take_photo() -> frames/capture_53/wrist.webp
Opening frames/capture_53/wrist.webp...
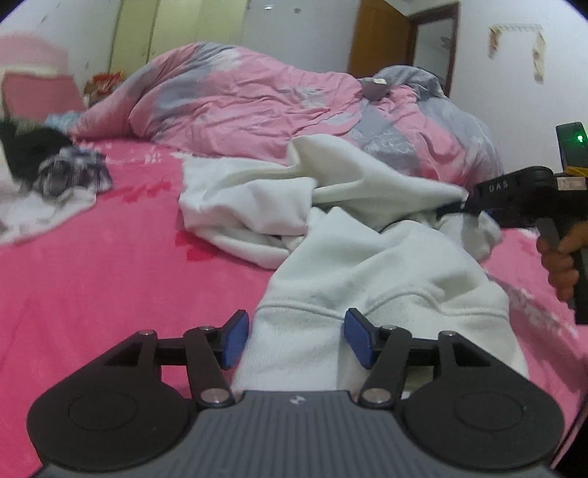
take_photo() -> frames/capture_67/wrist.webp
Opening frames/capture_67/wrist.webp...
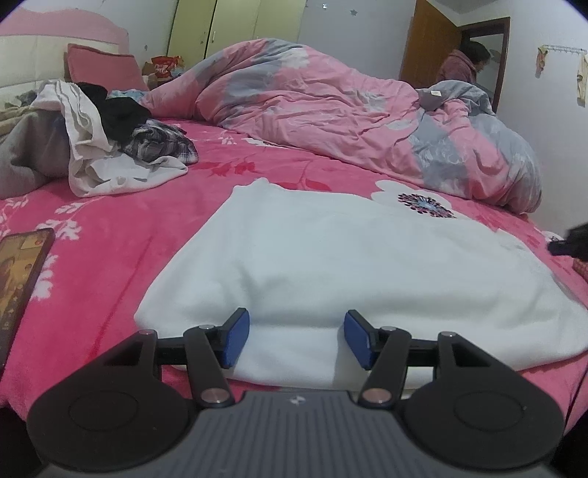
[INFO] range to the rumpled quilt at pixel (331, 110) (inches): 29.0
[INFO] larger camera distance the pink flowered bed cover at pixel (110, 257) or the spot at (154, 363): pink flowered bed cover at pixel (110, 257)
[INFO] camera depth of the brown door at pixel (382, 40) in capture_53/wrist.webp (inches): 74.1
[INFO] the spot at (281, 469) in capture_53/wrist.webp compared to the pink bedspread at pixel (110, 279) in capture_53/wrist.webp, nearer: spot at (281, 469) in capture_53/wrist.webp
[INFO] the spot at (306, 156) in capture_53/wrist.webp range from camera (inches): 9.8
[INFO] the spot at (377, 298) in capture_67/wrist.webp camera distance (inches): 6.6
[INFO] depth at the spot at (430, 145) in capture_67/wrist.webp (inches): 25.0
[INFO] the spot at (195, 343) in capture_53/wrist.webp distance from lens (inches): 3.4
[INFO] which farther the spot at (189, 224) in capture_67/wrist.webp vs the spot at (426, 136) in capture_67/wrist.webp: spot at (426, 136) in capture_67/wrist.webp
